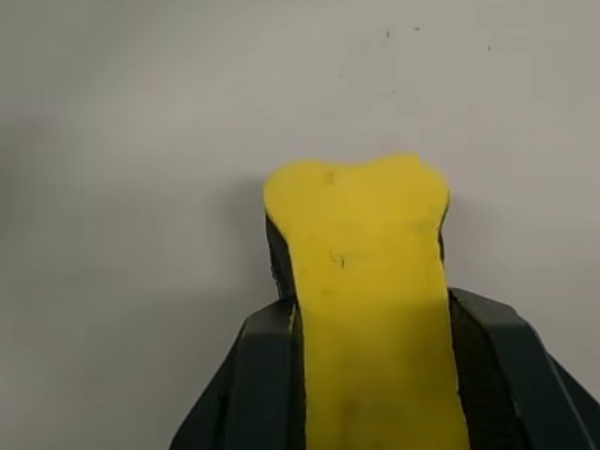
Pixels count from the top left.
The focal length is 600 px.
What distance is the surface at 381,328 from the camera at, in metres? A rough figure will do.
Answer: 0.09 metres.
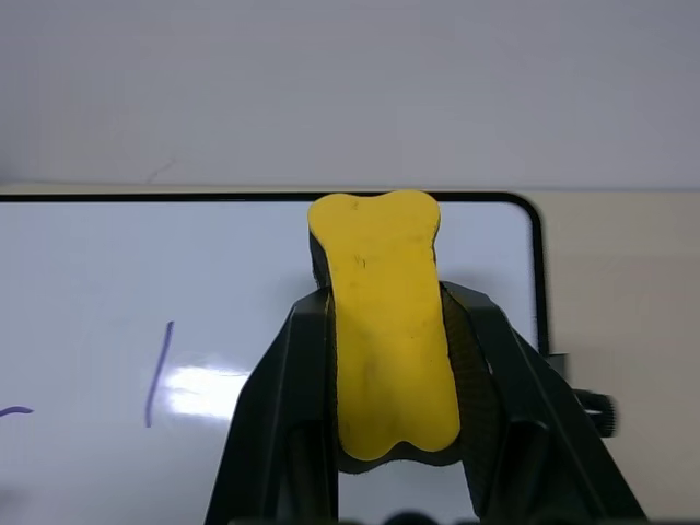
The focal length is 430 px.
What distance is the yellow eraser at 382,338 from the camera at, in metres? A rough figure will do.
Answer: 0.09 metres.
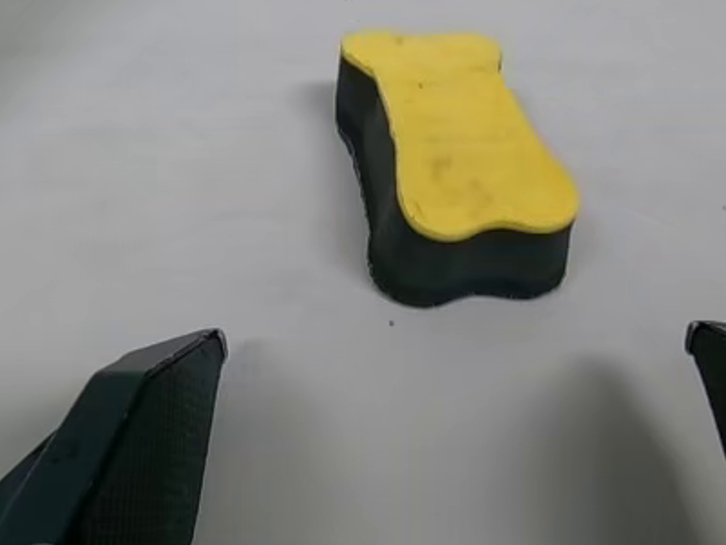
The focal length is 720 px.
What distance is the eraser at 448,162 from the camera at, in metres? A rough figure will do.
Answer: 0.13 metres.
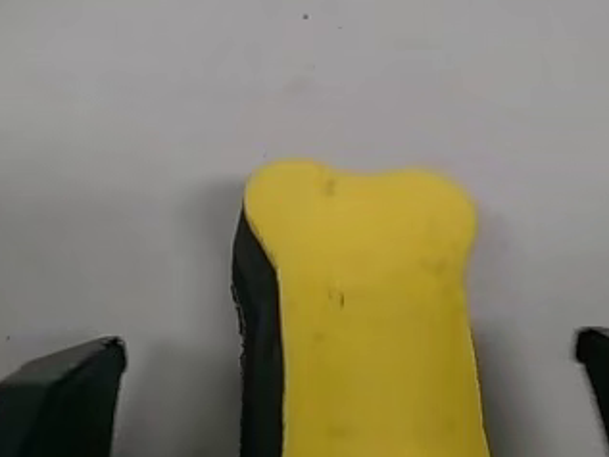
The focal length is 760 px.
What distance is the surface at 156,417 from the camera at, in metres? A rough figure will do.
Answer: 0.11 metres.
